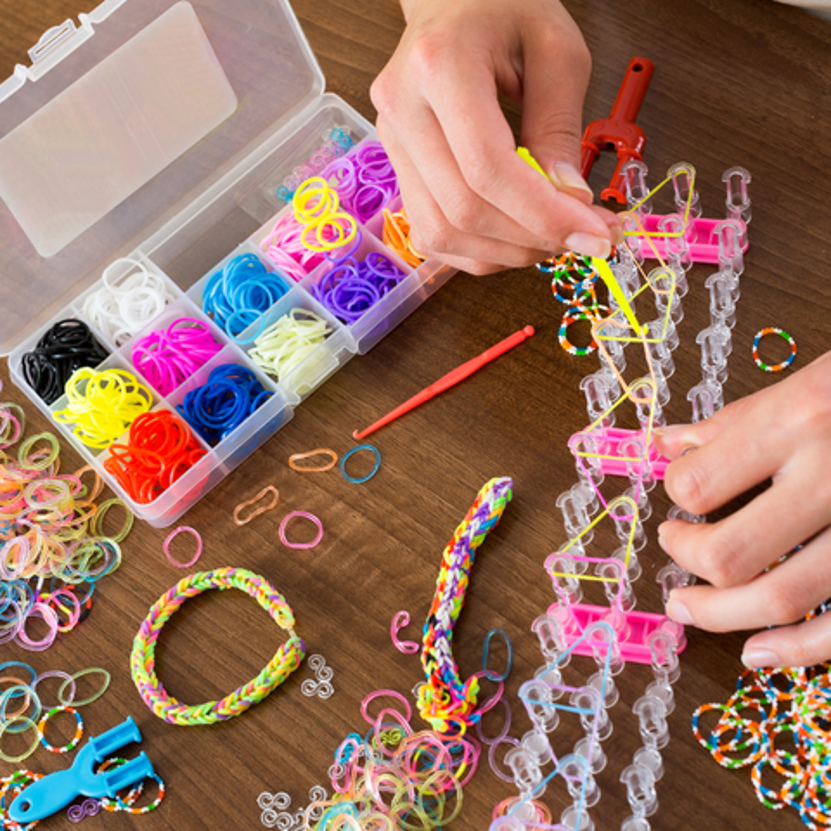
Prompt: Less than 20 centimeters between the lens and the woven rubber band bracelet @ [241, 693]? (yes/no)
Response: no

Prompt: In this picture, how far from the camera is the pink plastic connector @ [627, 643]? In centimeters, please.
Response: 49.8

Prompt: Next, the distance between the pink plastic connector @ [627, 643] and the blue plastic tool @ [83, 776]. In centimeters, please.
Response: 20.8

